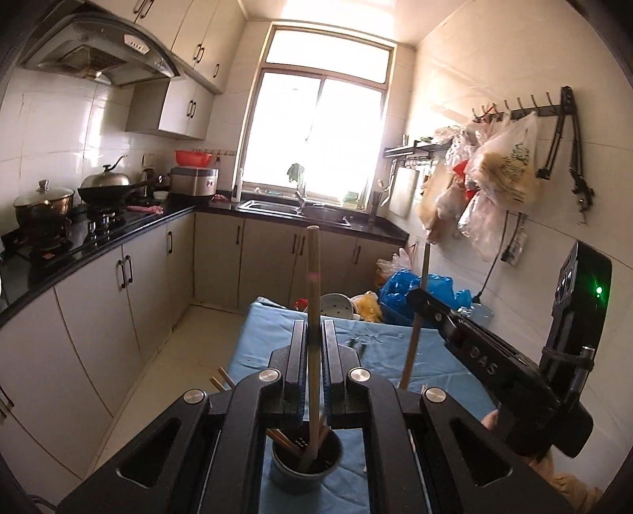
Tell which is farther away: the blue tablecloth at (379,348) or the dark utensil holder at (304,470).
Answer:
The blue tablecloth
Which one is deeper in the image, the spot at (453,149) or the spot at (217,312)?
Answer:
The spot at (217,312)
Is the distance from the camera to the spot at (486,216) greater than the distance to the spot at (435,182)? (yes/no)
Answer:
No
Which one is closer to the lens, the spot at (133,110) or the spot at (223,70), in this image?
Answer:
The spot at (133,110)
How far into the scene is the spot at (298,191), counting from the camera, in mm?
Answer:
Around 1753 millimetres
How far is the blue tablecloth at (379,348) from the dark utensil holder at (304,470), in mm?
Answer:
Around 400 millimetres
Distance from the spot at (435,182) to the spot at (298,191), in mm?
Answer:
Around 998 millimetres
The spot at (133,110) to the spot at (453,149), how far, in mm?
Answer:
Around 1764 millimetres
